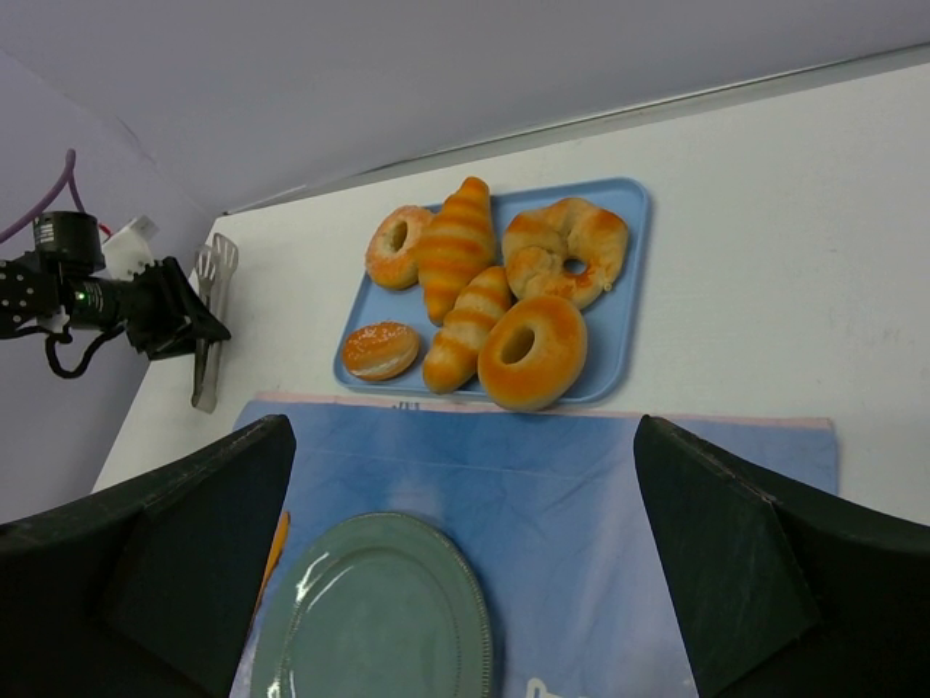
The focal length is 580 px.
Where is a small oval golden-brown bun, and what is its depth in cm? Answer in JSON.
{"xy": [381, 351], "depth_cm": 53.7}
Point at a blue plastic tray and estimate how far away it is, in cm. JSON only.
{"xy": [632, 291], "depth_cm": 46.8}
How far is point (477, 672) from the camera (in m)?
0.38
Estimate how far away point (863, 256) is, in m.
0.39
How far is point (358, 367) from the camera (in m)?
0.55
